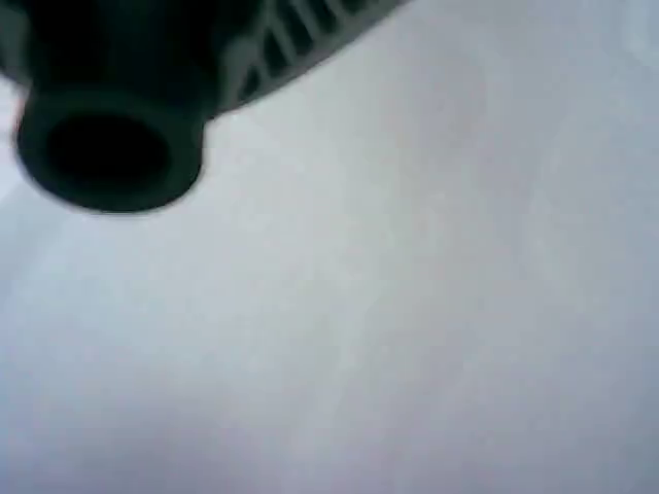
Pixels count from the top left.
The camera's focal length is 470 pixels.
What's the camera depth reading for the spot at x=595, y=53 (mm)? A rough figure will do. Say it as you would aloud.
One hundred seventy-one millimetres
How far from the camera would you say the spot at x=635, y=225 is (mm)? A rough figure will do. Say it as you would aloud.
One hundred ninety-seven millimetres
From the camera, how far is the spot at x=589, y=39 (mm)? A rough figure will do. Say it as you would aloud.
One hundred sixty-nine millimetres
